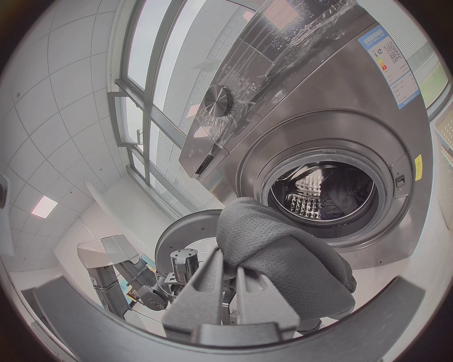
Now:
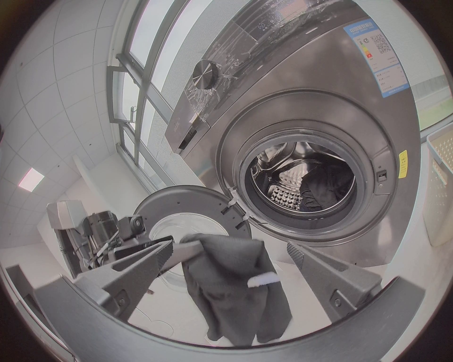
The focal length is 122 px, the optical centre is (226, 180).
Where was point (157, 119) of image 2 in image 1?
[162, 138]
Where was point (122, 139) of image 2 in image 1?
[132, 161]
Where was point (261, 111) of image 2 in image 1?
[282, 134]
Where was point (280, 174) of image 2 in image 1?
[296, 183]
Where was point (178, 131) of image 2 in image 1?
[193, 157]
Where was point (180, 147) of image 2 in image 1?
[197, 172]
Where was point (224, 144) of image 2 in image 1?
[244, 168]
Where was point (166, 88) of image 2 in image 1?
[167, 107]
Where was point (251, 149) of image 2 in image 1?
[273, 171]
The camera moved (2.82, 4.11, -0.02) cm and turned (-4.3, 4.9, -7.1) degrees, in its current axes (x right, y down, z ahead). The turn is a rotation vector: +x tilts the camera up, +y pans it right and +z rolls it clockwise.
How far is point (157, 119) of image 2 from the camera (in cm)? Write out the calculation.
Same point in image 1: (162, 138)
Lens distortion: too large to triangulate
Estimated depth ≈ 154.7 cm
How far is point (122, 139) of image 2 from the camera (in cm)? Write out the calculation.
Same point in image 1: (132, 161)
Lens distortion: too large to triangulate
Estimated depth ≈ 293.4 cm
